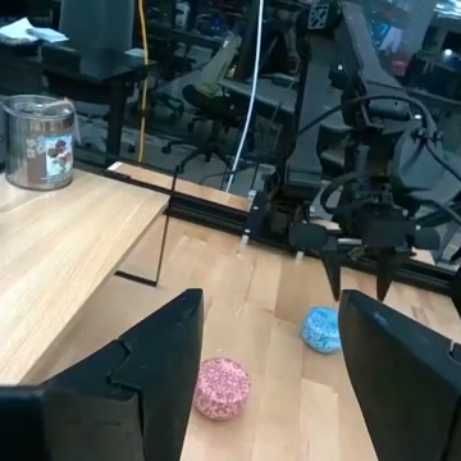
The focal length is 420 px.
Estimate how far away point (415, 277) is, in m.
0.789
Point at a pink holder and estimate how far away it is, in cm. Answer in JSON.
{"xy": [223, 382], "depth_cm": 44.4}
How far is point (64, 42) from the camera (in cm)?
238.0
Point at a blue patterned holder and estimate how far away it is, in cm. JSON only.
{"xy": [320, 325], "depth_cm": 56.4}
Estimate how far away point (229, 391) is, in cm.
43.6
